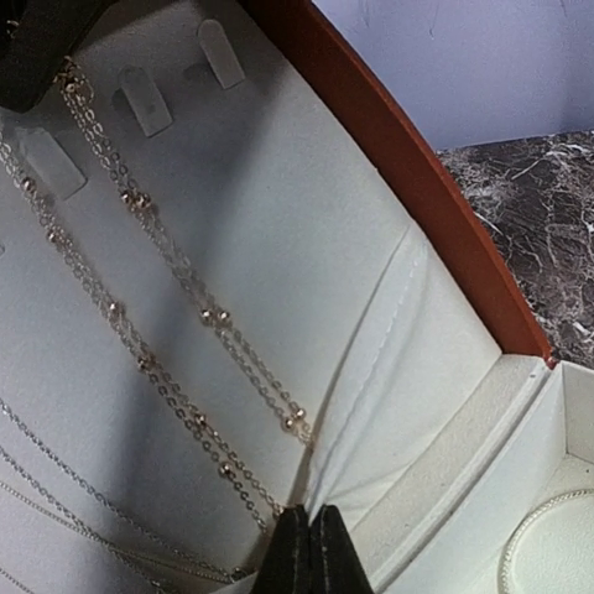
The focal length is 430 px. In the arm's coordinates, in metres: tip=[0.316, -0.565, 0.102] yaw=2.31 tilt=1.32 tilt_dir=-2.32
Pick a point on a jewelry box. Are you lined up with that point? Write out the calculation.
Jewelry box: pixel (313, 209)
Going straight down, the gripper lands at: (377, 585)
Gap right in the image ≈ 0.017 m, after correcting for the viewing angle (in raw pixels, the point is left of the landing spot)
Gap up in the image ≈ 0.060 m
Image right, in the arm's axes = (cos(yaw), sin(yaw)) = (cos(2.31), sin(2.31)) = (-0.674, 0.739)
Image up, in the arm's axes = (-sin(yaw), cos(yaw)) = (-0.739, -0.674)
Move = gap right × image right + gap up × image up = 0.017 × (-0.674, 0.739) + 0.060 × (-0.739, -0.674) = (-0.056, -0.028) m
New position = tip + move = (0.316, -0.565) + (-0.056, -0.028) = (0.260, -0.593) m
Distance to move = √((-0.056)² + (-0.028)²) = 0.063 m
Lined up (within 0.02 m)? 0.063 ≥ 0.02, so no
